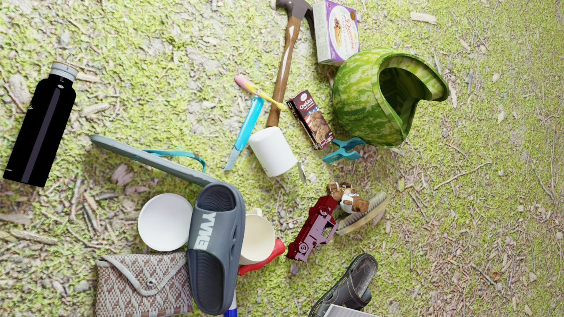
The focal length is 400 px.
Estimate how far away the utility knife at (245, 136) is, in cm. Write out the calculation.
Opposite edges: (260, 96), (229, 170)
Physical span across the view ≈ 17.7 cm
Apparent span = sqrt((260 - 229)^2 + (170 - 96)^2) = 80 px
Distance from the camera = focal length * physical span / apparent span = 400 * 17.7 / 80 = 88.5 cm
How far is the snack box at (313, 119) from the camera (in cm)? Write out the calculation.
Opposite edges: (295, 95), (327, 145)
Physical span across the view ≈ 14.4 cm
Apparent span = sqrt((327 - 295)^2 + (145 - 95)^2) = 59 px
Distance from the camera = focal length * physical span / apparent span = 400 * 14.4 / 59 = 97.6 cm
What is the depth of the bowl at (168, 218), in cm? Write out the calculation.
Opposite edges: (166, 193), (166, 251)
Physical span across the view ≈ 11.4 cm
Apparent span = 251 - 193 = 58 px
Distance from the camera = focal length * physical span / apparent span = 400 * 11.4 / 58 = 78.6 cm
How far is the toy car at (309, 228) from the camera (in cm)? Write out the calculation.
Opposite edges: (331, 196), (294, 259)
Physical span across the view ≈ 17.3 cm
Apparent span = sqrt((331 - 294)^2 + (259 - 196)^2) = 73 px
Distance from the camera = focal length * physical span / apparent span = 400 * 17.3 / 73 = 94.8 cm
